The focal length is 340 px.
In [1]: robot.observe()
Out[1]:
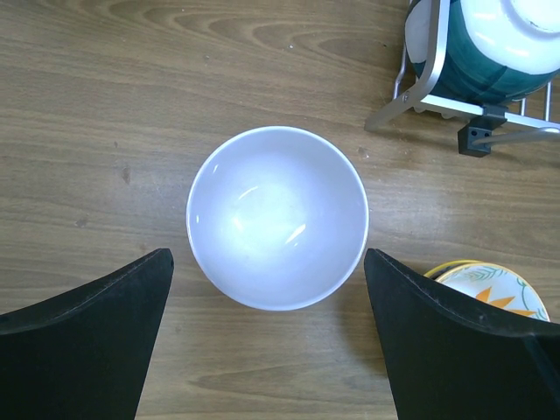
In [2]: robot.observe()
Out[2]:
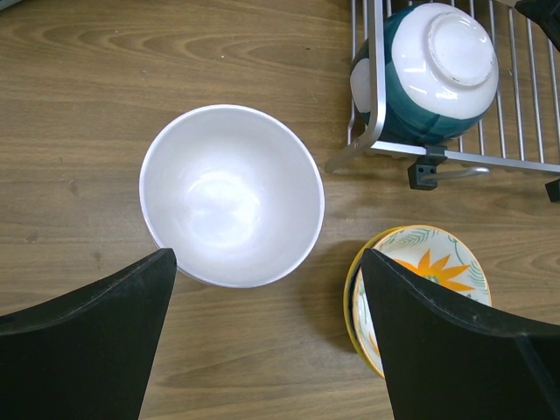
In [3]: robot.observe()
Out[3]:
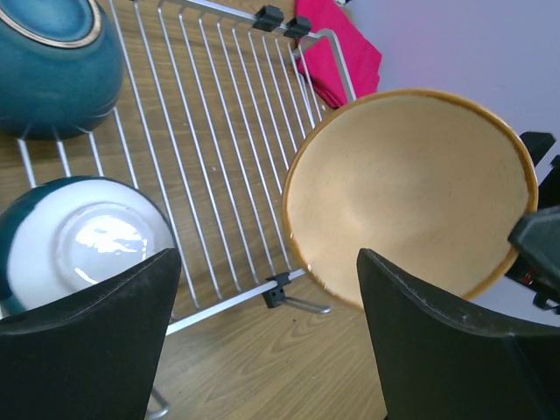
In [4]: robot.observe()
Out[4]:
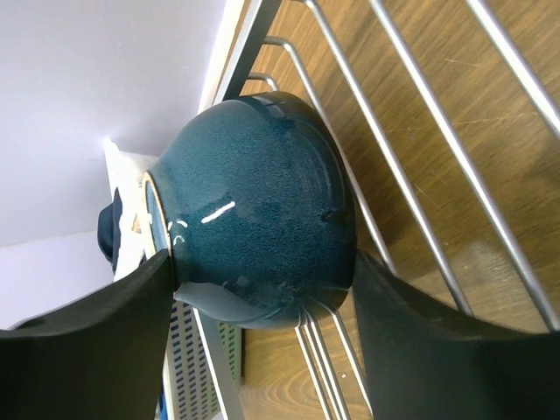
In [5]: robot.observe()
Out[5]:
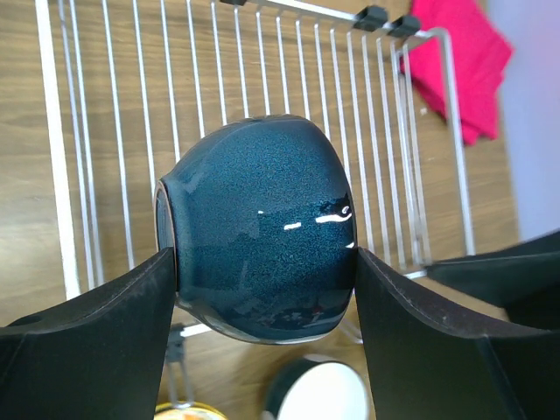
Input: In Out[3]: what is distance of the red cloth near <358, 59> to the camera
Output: I'd estimate 66.9 cm.
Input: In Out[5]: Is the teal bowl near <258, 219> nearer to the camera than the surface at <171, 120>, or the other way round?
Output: Closer: the teal bowl near <258, 219>
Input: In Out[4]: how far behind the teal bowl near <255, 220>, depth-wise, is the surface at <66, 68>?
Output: by 20.9 cm
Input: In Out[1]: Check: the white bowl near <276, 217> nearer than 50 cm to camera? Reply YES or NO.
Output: YES.
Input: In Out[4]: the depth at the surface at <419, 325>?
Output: About 7.1 cm from the camera.
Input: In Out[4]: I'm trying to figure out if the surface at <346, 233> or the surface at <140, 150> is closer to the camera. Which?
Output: The surface at <346, 233> is closer.
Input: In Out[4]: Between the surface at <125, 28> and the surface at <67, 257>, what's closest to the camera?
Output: The surface at <125, 28>, by the look of it.
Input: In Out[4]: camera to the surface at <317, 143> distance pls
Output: 13.1 cm from the camera.
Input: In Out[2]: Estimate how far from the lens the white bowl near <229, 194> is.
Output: Around 26.4 cm.
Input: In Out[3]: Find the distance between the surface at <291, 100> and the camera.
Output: Roughly 52.4 cm from the viewpoint.
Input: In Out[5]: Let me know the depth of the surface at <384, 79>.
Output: Close to 49.2 cm.
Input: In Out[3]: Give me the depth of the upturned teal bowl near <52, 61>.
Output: I'd estimate 20.2 cm.
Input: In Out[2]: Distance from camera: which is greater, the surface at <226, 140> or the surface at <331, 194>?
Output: The surface at <331, 194> is more distant.
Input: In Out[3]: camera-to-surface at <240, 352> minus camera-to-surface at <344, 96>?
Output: Approximately -22.7 cm.
